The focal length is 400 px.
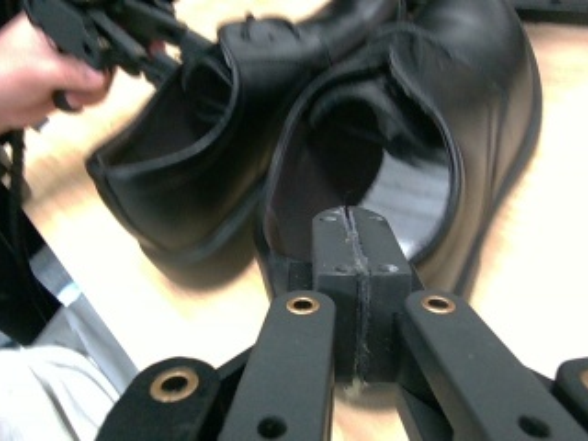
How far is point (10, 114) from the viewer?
0.330 metres

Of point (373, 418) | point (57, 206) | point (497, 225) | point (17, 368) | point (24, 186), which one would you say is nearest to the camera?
point (373, 418)

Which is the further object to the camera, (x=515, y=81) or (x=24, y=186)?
(x=24, y=186)

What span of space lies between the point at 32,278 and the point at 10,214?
8.0 centimetres

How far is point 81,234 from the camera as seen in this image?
1.156ft

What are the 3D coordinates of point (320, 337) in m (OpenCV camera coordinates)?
(0.004, 0.018, 0.063)

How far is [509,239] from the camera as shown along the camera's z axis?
203 millimetres

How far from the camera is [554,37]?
270mm

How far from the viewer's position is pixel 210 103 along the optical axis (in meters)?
0.264

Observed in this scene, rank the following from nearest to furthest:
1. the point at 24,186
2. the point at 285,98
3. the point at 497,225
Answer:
the point at 497,225 < the point at 285,98 < the point at 24,186

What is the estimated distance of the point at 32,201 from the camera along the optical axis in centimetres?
41.7

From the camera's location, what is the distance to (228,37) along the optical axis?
226 millimetres

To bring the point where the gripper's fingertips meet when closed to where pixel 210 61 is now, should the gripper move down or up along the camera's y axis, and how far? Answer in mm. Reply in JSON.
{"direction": "up", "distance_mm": 94}

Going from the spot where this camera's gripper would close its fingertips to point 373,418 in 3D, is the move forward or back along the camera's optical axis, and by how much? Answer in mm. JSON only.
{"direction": "forward", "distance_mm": 71}

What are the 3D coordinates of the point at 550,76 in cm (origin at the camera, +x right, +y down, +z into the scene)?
(16.8, -9.5, 25.2)

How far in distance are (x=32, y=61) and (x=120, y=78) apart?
0.220m

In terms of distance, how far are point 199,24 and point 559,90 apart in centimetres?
42.2

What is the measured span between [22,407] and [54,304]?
0.231 metres

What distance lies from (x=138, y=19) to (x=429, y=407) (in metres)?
0.335

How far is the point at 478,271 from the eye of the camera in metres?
0.200

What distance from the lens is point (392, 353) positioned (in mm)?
80

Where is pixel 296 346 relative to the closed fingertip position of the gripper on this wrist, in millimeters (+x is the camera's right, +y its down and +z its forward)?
(-14, 13, -51)

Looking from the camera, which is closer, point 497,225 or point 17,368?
point 497,225

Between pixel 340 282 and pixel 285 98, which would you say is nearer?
pixel 340 282

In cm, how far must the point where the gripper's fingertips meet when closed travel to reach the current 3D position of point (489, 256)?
12.7

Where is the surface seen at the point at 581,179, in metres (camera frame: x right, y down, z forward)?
(0.155, -0.022, 0.206)

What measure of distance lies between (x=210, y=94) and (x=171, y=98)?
0.026m
